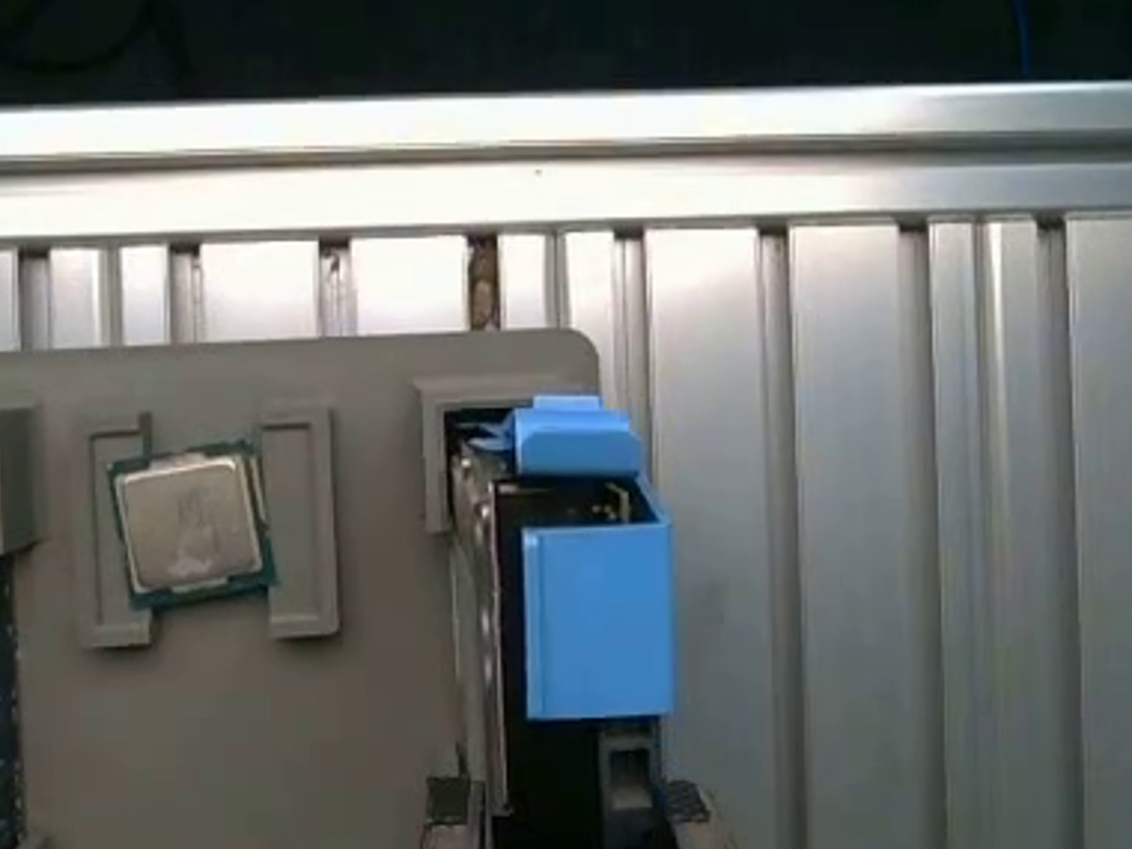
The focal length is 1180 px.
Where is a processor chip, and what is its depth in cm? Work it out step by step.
Location: (189, 507)
Endpoints: (180, 455), (202, 596)
Size in pixels = sqrt((202 - 180)^2 + (596 - 455)^2) = 143 px
True size ≈ 3.6 cm
Distance from the camera = focal length * true size / size in pixels = 1180 * 3.6 / 143 = 29.7 cm
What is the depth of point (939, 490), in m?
0.328
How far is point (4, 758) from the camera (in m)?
0.295
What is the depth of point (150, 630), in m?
0.298
